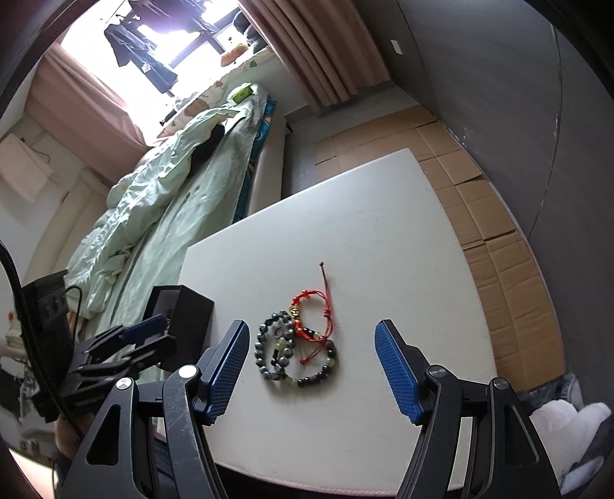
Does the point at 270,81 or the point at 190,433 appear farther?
the point at 270,81

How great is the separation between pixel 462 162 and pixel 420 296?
0.82m

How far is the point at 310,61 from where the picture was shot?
1041mm

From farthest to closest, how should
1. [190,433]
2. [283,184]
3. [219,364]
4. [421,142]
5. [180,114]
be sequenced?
[180,114] > [283,184] > [421,142] > [219,364] > [190,433]

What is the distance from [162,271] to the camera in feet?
1.50

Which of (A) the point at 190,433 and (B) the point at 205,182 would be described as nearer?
(A) the point at 190,433

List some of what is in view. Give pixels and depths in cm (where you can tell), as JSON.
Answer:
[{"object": "box", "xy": [188, 314], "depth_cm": 27.5}, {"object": "grey bracelet", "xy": [268, 345]}, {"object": "green cover", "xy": [152, 214], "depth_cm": 68.3}]

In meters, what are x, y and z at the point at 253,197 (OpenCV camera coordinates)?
(-0.190, -0.227, 0.764)

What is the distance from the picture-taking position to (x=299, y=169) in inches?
47.06

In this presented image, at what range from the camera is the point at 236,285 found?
0.31 metres

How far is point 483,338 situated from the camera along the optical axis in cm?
13.4

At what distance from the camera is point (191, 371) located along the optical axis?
73 millimetres

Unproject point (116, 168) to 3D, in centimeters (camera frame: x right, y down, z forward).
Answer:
(-183.8, -90.8, 154.2)

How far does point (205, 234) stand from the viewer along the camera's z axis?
510 millimetres

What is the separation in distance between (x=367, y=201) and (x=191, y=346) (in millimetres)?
286

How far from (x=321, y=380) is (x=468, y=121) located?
2.931 feet

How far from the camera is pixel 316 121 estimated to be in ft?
4.65

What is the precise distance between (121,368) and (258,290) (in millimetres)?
185
